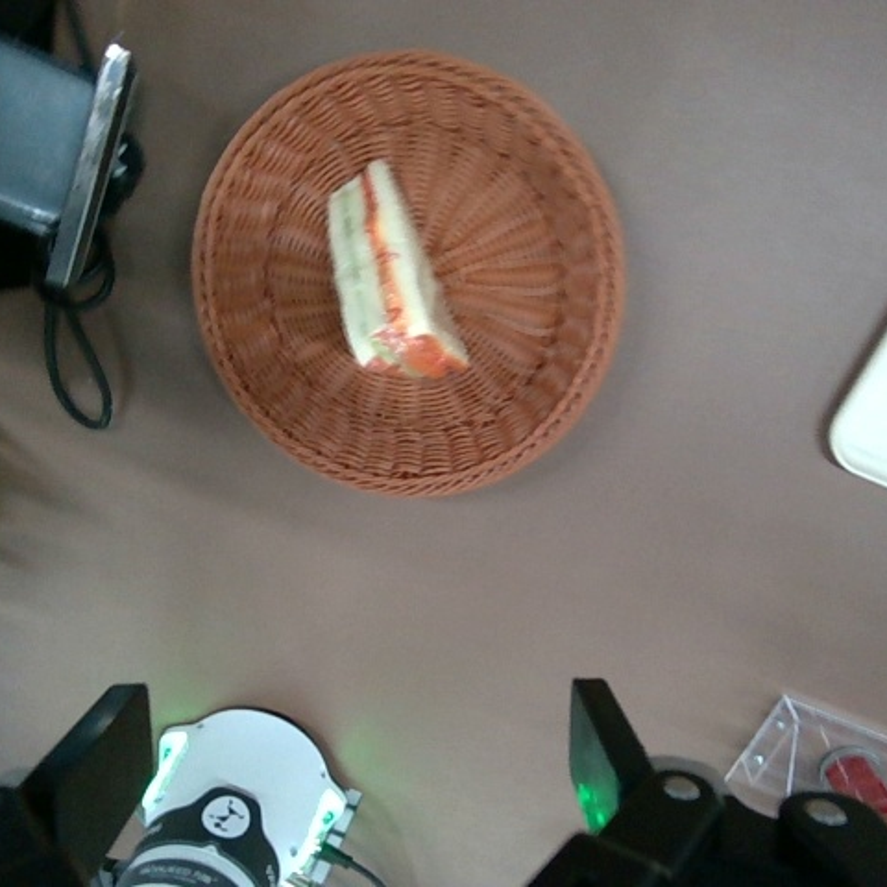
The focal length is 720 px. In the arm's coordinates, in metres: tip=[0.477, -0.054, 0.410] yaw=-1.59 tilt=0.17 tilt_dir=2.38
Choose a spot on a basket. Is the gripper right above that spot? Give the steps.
Basket: pixel (509, 194)
Spot straight below the gripper: (497, 373)
Error right in the image ≈ 0.008 m
Error up in the image ≈ 0.126 m
Image right, in the arm's axes = (cos(yaw), sin(yaw)) = (cos(-1.59), sin(-1.59)) = (-0.019, -1.000)
Image up, in the arm's axes = (-sin(yaw), cos(yaw)) = (1.000, -0.019)
Move = error right × image right + error up × image up = 0.008 × (-0.019, -1.000) + 0.126 × (1.000, -0.019) = (0.126, -0.010) m
Target = tip + move = (0.477, -0.054) + (0.126, -0.010) = (0.603, -0.064) m
Distance to move = √(0.126² + (-0.010)²) = 0.126 m
Lined up (within 0.02 m)? 0.126 ≥ 0.02, so no
